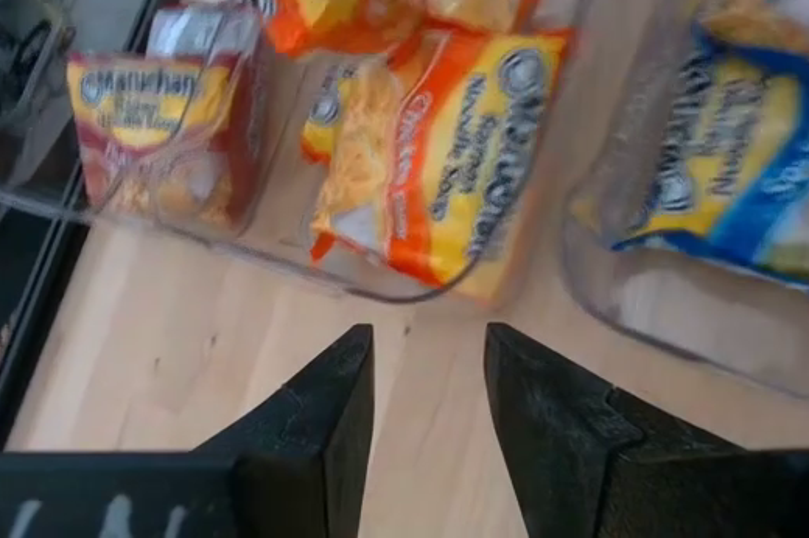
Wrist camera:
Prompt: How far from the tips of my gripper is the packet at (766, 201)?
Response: I estimate 16.2cm.

